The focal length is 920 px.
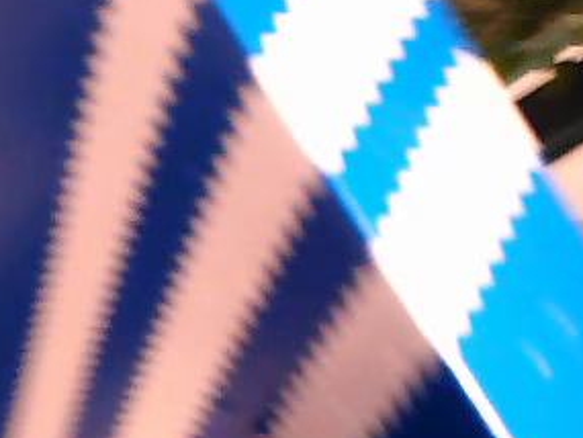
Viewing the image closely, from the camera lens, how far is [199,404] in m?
0.138

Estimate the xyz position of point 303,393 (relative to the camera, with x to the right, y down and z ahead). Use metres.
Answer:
(0.002, 0.024, 0.124)

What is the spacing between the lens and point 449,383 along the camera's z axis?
0.108m

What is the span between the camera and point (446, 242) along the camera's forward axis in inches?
4.46

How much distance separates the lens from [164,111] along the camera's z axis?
0.117 metres

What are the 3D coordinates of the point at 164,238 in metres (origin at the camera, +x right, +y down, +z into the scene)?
(-0.018, 0.003, 0.127)

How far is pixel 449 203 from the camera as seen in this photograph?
116 millimetres

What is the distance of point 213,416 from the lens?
0.450 ft

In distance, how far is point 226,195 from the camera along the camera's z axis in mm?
117

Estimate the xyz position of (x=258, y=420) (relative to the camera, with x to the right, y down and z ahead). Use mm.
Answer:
(-5, 29, 131)

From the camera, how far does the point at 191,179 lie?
0.120 m

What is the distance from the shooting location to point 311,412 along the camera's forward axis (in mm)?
124
